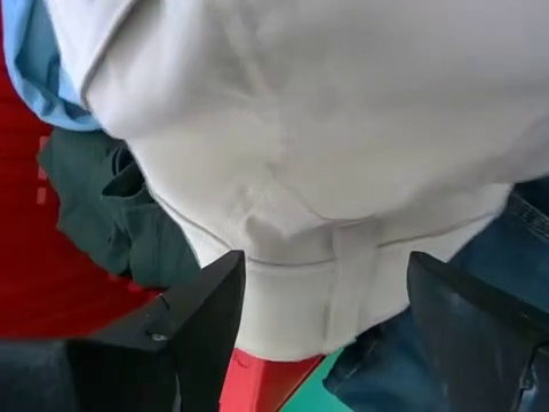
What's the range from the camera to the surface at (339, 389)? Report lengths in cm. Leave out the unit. 29.3
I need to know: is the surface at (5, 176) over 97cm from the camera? No.
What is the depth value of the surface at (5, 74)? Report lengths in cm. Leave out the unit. 41.2
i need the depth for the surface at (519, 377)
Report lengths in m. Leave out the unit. 0.059
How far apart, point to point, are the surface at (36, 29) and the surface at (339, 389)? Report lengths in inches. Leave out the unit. 17.5
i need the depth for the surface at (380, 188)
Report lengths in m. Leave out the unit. 0.132
